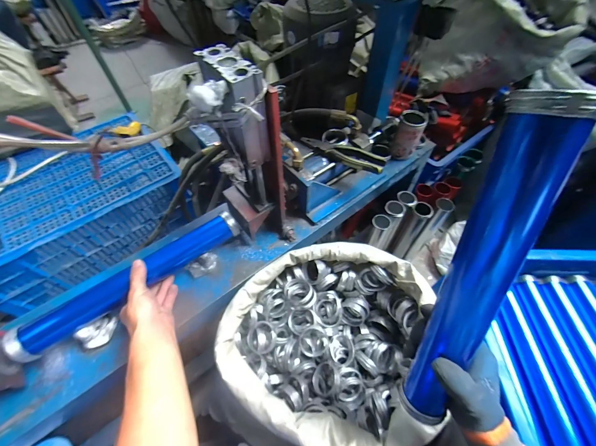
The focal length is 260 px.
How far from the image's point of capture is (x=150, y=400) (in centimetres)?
30.8

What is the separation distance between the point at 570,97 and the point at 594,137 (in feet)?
2.922

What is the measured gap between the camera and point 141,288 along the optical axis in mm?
413

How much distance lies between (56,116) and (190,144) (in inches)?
16.97

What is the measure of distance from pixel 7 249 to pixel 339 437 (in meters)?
0.907

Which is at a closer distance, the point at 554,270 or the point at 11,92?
the point at 554,270

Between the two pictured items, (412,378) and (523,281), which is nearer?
(412,378)

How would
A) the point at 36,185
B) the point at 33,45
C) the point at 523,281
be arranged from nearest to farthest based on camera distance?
the point at 523,281 → the point at 36,185 → the point at 33,45

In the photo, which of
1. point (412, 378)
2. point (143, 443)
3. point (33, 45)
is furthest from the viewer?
point (33, 45)

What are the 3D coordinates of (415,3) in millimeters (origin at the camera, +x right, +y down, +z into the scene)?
(240, -449, 534)

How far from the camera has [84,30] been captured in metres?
1.199

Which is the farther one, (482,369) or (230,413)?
(230,413)

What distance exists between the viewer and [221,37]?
79.63 inches

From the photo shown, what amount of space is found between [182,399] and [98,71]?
2019 mm

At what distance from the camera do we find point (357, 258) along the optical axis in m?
0.538

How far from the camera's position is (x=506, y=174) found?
22.0 centimetres

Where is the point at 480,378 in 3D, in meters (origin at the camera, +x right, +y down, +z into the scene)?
(0.195, 0.167, 0.280)

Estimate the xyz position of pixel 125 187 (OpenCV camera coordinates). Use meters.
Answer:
(-0.533, -0.111, 0.808)

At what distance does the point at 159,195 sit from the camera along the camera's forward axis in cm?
85.6

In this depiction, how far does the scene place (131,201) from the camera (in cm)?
79.6

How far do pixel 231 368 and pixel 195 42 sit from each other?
7.962 feet

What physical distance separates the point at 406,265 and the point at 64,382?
0.617 meters

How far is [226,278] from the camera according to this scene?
519mm
